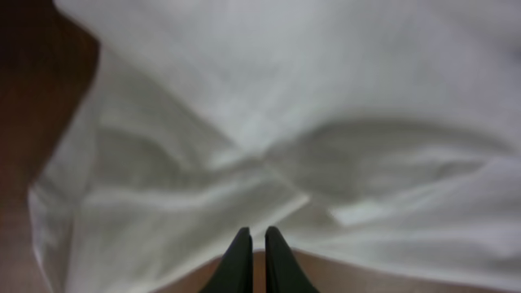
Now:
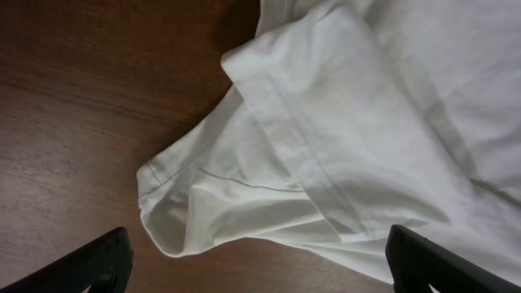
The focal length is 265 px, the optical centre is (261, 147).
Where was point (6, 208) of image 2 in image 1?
out of view
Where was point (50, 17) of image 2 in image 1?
out of view
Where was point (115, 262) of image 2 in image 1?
on the gripper
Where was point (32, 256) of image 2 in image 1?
out of view
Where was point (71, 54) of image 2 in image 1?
out of view
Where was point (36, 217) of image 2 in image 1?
out of view
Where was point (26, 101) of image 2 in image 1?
out of view
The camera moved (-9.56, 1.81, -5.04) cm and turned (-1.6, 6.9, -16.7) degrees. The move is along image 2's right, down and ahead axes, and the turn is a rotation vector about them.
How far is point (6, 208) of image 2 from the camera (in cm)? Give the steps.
In image 1: out of view, so can't triangulate
Depth ≈ 19.5 cm
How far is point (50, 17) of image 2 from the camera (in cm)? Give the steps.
In image 1: out of view, so can't triangulate
Depth ≈ 15.3 cm
